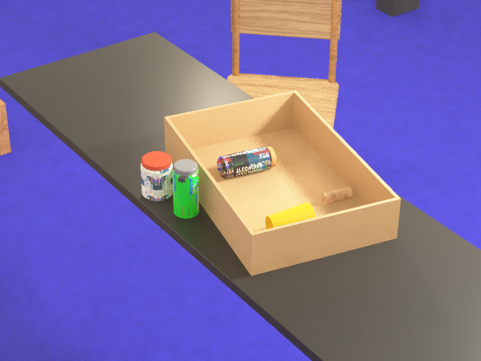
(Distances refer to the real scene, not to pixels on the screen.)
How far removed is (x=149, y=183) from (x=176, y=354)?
1.03 meters

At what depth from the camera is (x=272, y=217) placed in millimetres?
2849

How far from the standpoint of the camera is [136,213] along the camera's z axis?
4533mm

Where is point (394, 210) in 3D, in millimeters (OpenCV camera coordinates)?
(382, 73, 2839)

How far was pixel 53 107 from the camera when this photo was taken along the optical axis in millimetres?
3434

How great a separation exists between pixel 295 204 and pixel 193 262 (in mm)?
1326

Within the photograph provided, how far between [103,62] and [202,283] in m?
0.94

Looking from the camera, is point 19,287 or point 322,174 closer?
point 322,174

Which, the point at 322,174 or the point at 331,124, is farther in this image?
the point at 331,124

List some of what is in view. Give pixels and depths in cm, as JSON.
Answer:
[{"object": "cylinder", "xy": [337, 195], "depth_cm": 300.1}]

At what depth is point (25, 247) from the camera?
434.3cm

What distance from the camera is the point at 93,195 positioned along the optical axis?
4642 millimetres

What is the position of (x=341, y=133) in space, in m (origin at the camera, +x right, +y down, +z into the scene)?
(0.446, -0.207, 5.066)

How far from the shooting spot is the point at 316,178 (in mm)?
3115

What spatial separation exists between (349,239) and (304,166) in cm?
39.5

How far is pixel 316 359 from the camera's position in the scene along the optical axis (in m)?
2.53

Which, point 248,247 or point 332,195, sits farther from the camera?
point 332,195

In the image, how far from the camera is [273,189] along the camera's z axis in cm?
307.0
